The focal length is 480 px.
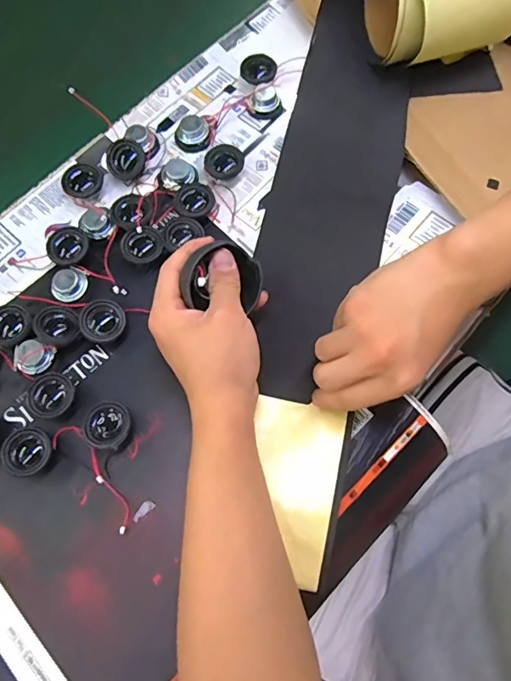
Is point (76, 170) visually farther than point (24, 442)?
Yes

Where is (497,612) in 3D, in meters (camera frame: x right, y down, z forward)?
(0.176, 0.198, 0.346)

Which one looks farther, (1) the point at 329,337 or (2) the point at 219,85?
(2) the point at 219,85

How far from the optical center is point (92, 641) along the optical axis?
0.324 metres

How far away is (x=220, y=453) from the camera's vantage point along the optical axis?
0.310 metres

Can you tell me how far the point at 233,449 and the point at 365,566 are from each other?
32.7 cm

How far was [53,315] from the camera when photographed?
1.263ft

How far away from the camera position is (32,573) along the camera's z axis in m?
0.339

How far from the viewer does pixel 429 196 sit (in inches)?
17.37

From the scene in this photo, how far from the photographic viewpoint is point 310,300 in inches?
16.38

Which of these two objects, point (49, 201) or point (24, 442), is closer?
point (24, 442)

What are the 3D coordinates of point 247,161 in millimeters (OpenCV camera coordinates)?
(-8, -171, 458)

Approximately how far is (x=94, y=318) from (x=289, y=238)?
17.9 centimetres

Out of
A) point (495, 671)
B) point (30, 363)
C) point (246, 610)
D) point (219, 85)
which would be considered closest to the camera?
point (246, 610)

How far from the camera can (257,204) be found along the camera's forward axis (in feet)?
1.447

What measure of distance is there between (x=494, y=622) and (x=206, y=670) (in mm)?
216

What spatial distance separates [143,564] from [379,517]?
0.180 metres

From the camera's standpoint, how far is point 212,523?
11.50 inches

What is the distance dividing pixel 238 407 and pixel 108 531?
5.37 inches

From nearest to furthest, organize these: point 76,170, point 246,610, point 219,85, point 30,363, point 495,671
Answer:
point 246,610 < point 495,671 < point 30,363 < point 76,170 < point 219,85

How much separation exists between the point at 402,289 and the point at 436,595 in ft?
0.946

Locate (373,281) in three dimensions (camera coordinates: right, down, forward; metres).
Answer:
(0.079, -0.039, 0.321)

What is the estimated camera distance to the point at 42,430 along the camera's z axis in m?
0.370
